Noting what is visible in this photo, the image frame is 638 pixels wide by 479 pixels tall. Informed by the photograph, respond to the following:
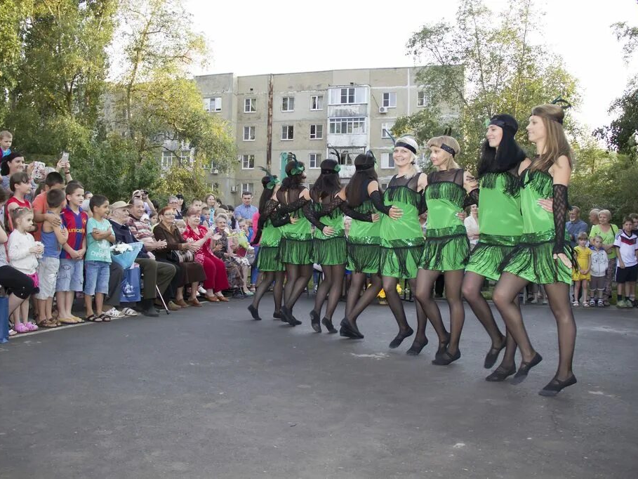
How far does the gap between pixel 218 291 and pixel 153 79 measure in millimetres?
26465

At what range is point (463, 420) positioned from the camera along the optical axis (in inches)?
195

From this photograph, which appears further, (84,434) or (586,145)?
(586,145)

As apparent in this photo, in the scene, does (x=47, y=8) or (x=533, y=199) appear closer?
(x=533, y=199)

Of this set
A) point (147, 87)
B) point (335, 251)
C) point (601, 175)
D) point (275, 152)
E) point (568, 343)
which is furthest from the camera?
point (275, 152)

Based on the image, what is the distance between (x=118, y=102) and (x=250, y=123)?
28640 millimetres

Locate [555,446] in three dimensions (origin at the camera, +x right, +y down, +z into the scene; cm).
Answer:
(148, 129, 439)

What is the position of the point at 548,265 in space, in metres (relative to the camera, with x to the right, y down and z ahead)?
(1.94, 0.22, 5.93)

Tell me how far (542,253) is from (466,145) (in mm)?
32651

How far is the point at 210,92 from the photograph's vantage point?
66578mm

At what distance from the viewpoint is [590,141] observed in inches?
2044

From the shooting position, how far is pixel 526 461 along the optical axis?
4057mm

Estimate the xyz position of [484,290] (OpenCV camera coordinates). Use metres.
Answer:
(4.23, 1.30, 17.92)

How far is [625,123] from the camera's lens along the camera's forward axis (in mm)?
21654

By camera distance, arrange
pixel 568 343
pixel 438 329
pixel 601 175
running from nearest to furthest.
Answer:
pixel 568 343, pixel 438 329, pixel 601 175

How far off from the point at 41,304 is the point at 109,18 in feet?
93.4

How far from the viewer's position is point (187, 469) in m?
3.80

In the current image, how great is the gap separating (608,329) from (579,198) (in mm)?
33022

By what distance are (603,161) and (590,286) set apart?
56.3 meters

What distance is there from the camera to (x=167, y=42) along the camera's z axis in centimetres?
3752

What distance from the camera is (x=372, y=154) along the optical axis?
8794 mm

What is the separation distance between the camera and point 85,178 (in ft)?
105

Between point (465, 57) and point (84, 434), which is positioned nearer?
point (84, 434)
